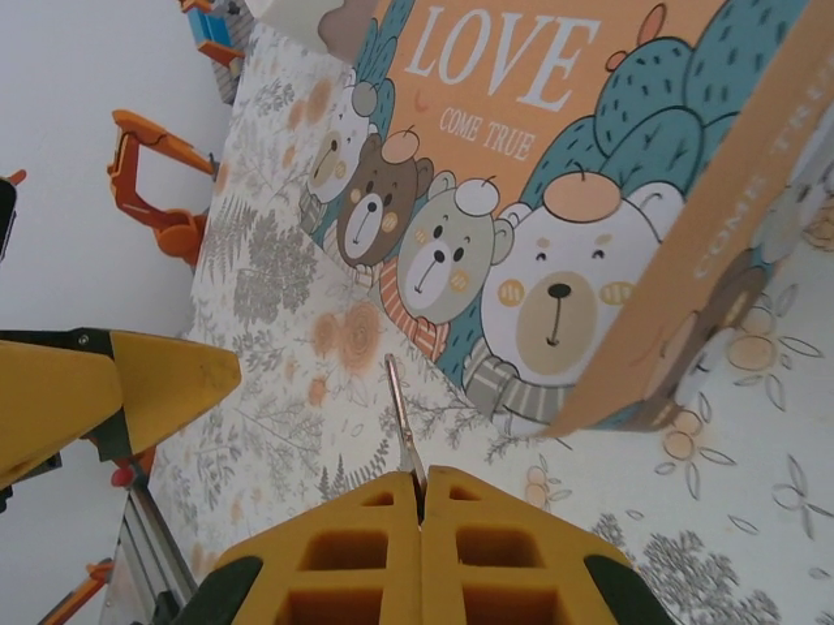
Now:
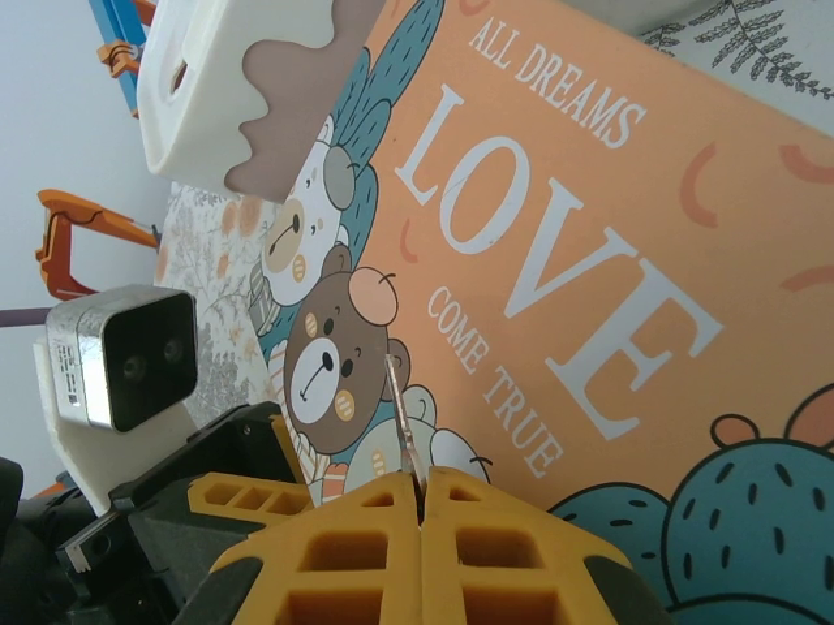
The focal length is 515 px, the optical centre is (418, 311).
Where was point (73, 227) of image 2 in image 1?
[141, 147]
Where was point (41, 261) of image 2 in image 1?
[111, 175]
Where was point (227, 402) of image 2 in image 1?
[292, 268]
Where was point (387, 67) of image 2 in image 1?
out of view
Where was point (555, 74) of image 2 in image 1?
out of view
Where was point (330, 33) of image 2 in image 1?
out of view
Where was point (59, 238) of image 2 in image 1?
[128, 156]
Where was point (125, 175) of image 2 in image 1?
[189, 104]
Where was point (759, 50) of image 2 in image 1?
out of view
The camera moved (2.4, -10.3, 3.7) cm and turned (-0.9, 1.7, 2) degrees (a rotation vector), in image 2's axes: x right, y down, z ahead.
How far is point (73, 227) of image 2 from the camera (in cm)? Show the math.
Match in image 1: (141, 147)
Lens distortion: small
With the camera's turn undone = (141, 147) rotated by (0.9, -1.7, -2) degrees = (114, 145)
Disparity in y = 145 - 227 = -82 px
Pixels from centre = 145 - 311 = -166 px
Depth = (focal length × move down - pixels from centre × move ahead) / disparity = (515 × (-10.3) - (-166) × 3.7) / (-82) = (-5304.5 - (-614.2)) / (-82) = -4690.3 / (-82) = 57.2 cm
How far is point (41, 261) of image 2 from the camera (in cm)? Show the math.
Match in image 1: (111, 175)
Lens distortion: small
With the camera's turn undone = (111, 175) rotated by (0.9, -1.7, -2) degrees = (84, 175)
Disparity in y = 175 - 261 = -86 px
Pixels from centre = 175 - 311 = -136 px
Depth = (focal length × move down - pixels from centre × move ahead) / disparity = (515 × (-10.3) - (-136) × 3.7) / (-86) = (-5304.5 - (-503.2)) / (-86) = -4801.3 / (-86) = 55.8 cm
